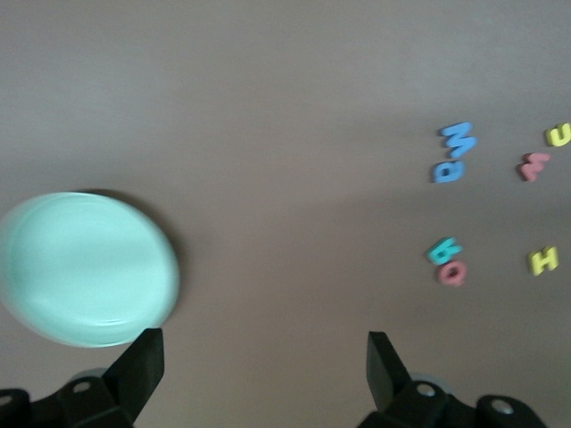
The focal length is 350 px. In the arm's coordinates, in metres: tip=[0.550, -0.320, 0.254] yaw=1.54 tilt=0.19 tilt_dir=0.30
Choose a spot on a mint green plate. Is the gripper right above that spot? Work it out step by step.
Mint green plate: at (90, 267)
Going straight down, the gripper lands at: (265, 212)
Gap right in the image ≈ -0.217 m
Gap up in the image ≈ -0.061 m
Image right, in the arm's axes = (cos(yaw), sin(yaw)) = (cos(1.54), sin(1.54)) = (0.031, 1.000)
Image up, in the arm's axes = (-sin(yaw), cos(yaw)) = (-1.000, 0.031)
Move = gap right × image right + gap up × image up = -0.217 × (0.031, 1.000) + (-0.061) × (-1.000, 0.031) = (0.054, -0.219) m
Goal = tip + move = (0.550, -0.320) + (0.054, -0.219) = (0.604, -0.539) m
Distance to move = √(0.054² + (-0.219)²) = 0.226 m
Lined up (within 0.02 m)? 0.226 ≥ 0.02, so no
